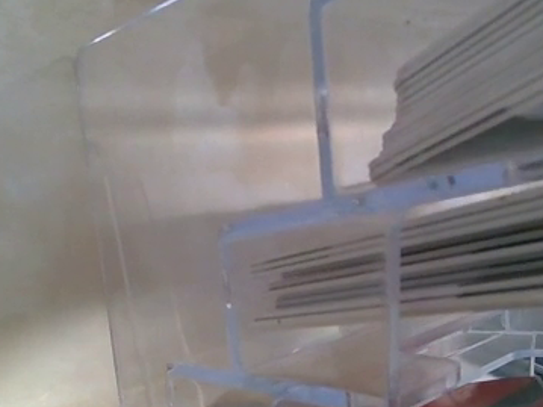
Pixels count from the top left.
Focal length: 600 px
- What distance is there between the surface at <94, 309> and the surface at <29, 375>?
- 1.7 cm.
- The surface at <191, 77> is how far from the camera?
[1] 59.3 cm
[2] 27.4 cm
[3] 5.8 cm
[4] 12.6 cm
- [4]
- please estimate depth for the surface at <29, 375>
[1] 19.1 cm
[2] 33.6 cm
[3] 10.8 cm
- [3]
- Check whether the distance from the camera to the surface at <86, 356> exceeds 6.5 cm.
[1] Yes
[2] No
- [1]
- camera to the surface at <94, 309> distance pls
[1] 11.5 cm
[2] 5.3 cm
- [1]
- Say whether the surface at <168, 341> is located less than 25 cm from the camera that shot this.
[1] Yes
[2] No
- [1]
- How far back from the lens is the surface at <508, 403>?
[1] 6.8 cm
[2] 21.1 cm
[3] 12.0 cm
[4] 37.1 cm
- [3]
